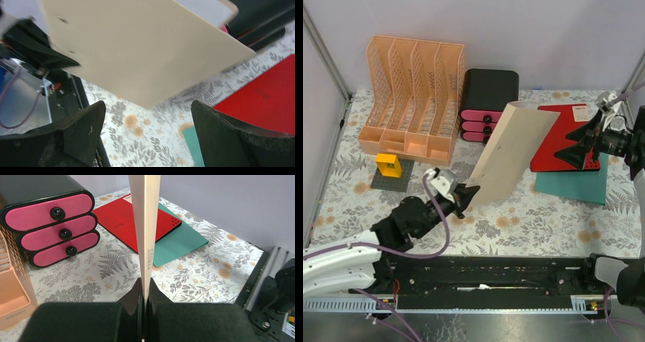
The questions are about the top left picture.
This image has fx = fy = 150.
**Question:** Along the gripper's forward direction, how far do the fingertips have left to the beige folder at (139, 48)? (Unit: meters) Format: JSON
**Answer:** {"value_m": 0.095}

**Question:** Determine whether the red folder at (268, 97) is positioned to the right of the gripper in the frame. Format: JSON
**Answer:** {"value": true}

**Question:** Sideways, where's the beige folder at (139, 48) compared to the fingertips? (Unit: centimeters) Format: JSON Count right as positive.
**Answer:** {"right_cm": -1.3}

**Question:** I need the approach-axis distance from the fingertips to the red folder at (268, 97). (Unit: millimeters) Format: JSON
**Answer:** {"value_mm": 135}

